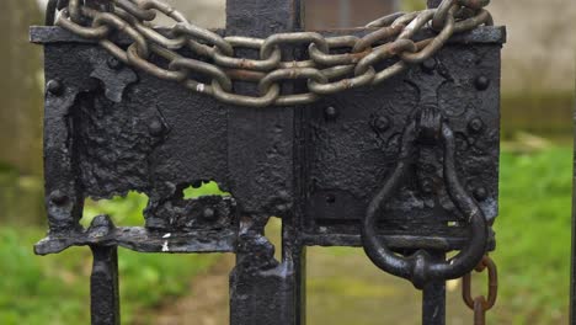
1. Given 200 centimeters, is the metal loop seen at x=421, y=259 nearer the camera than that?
Yes.
